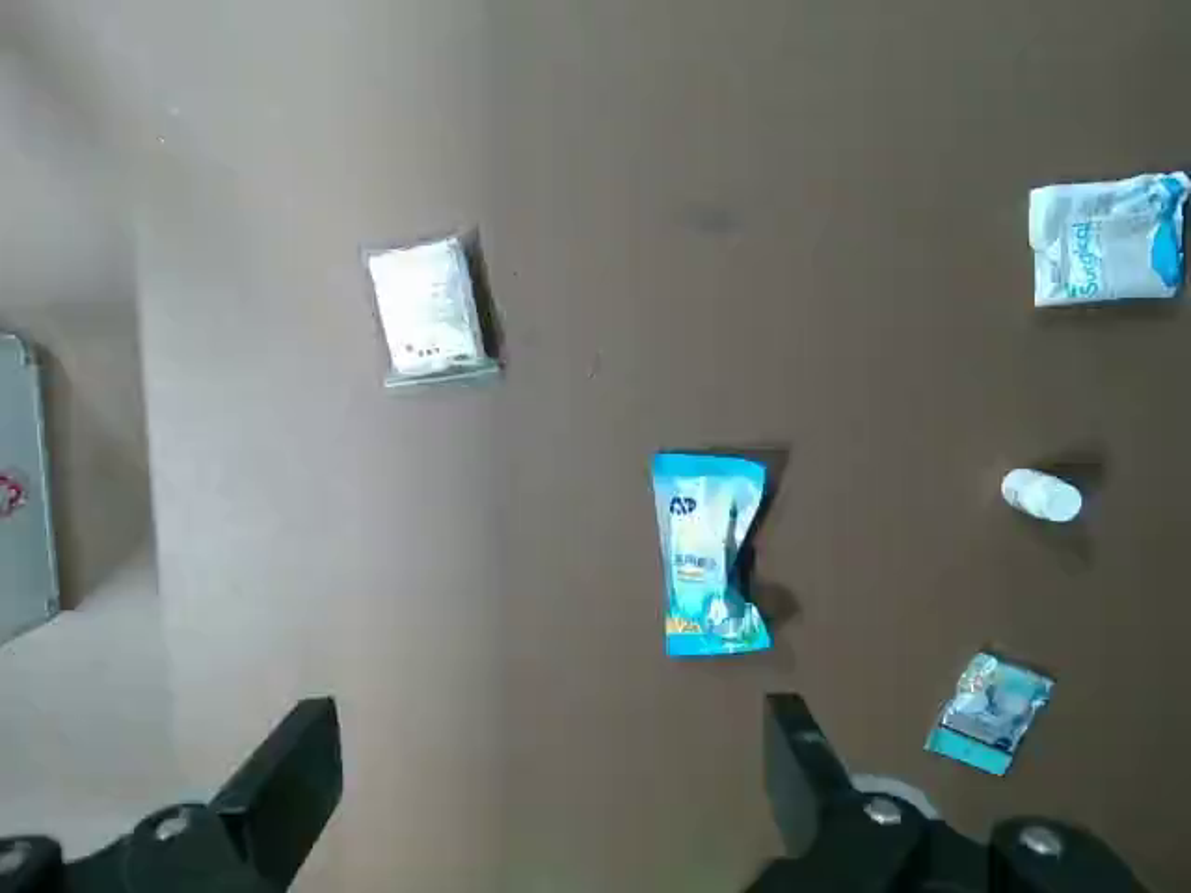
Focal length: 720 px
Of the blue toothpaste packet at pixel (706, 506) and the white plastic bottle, the white plastic bottle is taller.
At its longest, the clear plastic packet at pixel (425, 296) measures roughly 10.7 cm.
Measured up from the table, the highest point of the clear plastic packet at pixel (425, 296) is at 2.6 cm.
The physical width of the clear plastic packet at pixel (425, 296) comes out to 7.7 cm.
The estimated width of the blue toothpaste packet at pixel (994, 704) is 7.1 cm.
